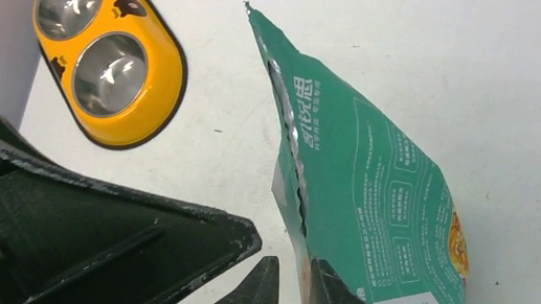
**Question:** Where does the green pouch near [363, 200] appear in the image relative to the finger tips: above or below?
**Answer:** Above.

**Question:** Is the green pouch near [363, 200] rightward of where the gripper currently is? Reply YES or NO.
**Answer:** YES.

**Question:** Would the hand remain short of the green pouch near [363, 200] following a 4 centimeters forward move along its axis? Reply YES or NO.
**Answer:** YES.

